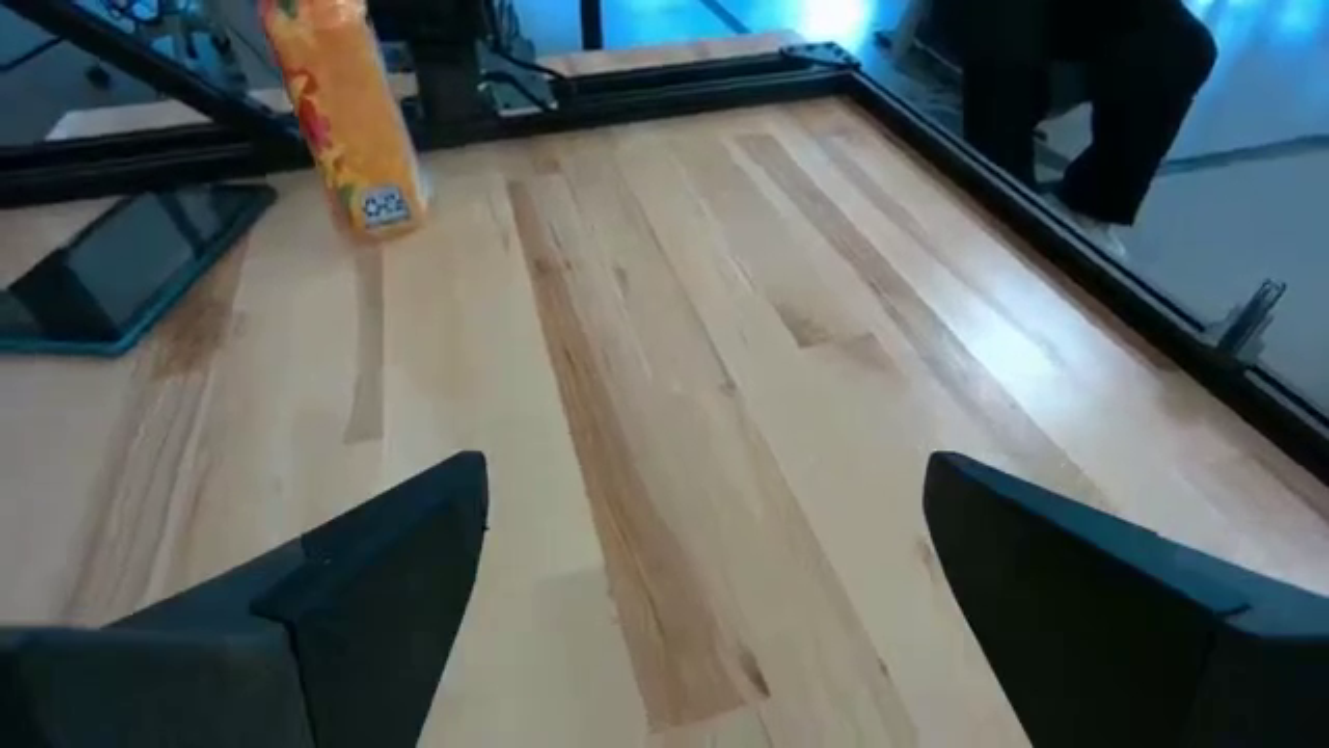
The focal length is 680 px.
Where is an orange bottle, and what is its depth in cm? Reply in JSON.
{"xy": [320, 34], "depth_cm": 39.2}
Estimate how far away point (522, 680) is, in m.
0.26
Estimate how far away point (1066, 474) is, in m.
0.33
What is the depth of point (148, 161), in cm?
53.0
